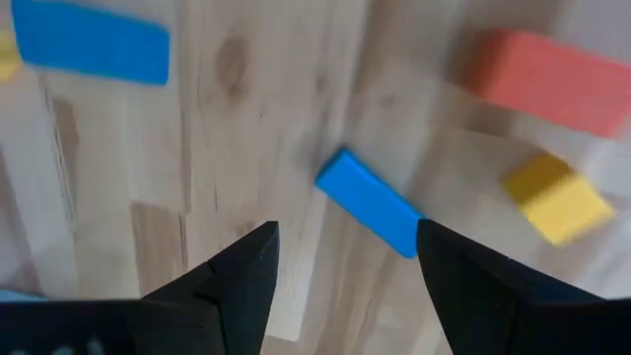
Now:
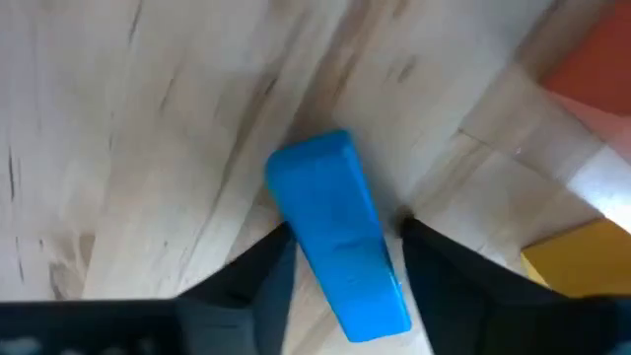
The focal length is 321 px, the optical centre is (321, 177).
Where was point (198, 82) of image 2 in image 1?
[282, 131]
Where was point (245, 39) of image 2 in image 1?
[299, 107]
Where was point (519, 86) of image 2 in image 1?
[438, 91]
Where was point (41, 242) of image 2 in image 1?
[220, 231]
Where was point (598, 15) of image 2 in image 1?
[463, 48]
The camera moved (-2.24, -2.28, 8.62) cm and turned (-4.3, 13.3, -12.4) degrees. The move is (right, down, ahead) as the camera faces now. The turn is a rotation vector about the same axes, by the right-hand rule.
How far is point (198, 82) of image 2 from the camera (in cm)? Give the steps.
Match in image 1: (282, 131)
Lens distortion: small
Corrected for the turn = (282, 131) rotated by (4.3, -13.3, 12.4) degrees = (217, 87)
Shift in x = 217 - 198 = 19 px
Pixels from centre = 217 - 321 = -104 px
Depth = (focal length * move right - pixels from centre * move ahead) / shift = (321 * (-2.24) - (-104) * 8.62) / 19 = (-719.04 - (-896.48)) / 19 = 177.44 / 19 = 9.3 cm
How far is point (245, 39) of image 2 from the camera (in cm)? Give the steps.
Match in image 1: (299, 107)
Lens distortion: small
Corrected for the turn = (299, 107) rotated by (4.3, -13.3, 12.4) degrees = (240, 66)
Shift in y = 66 - 39 = 27 px
Pixels from centre = 66 - 177 = -111 px
Depth = (focal length * move down - pixels from centre * move ahead) / shift = (321 * (-2.28) - (-111) * 8.62) / 27 = (-731.88 - (-956.82)) / 27 = 224.94 / 27 = 8.3 cm
